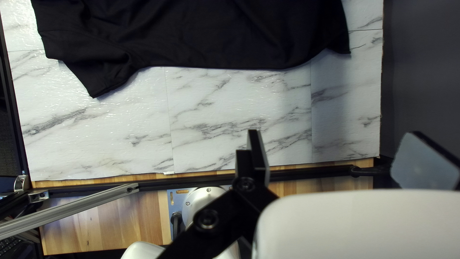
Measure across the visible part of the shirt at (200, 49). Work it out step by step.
True span ≈ 61.1 cm
Endpoints: (44, 49), (349, 49)
Apparent span = 349 − 44 = 305 px
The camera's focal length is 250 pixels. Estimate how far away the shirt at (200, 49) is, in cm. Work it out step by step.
Depth = focal length × true span ÷ apparent span = 250 × 61.1 ÷ 305 = 50.1 cm
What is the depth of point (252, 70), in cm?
53.2
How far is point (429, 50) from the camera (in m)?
0.470
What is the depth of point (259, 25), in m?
0.512
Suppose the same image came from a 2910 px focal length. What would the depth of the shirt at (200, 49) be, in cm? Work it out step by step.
Depth = focal length × true span ÷ apparent span = 2910 × 61.1 ÷ 305 = 583.0 cm
